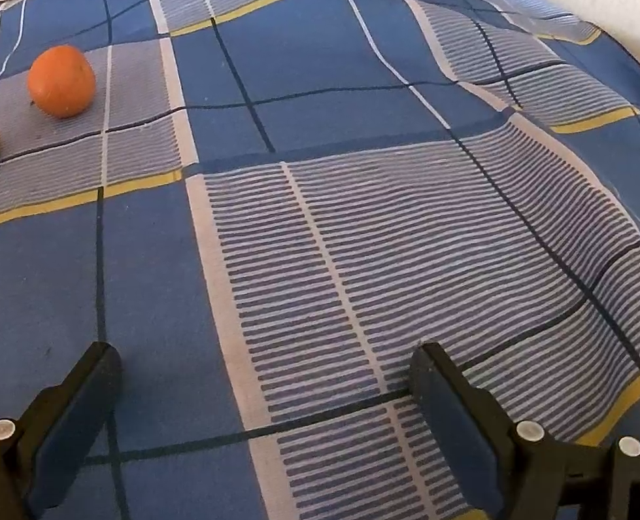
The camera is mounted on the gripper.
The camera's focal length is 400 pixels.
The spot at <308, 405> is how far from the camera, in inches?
4 in.
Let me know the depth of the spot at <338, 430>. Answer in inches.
4 in.
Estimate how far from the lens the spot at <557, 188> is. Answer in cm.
16 cm.
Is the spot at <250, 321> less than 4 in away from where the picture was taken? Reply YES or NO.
NO.
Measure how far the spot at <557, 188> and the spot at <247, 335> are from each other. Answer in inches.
6 in.
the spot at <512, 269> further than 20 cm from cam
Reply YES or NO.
NO.
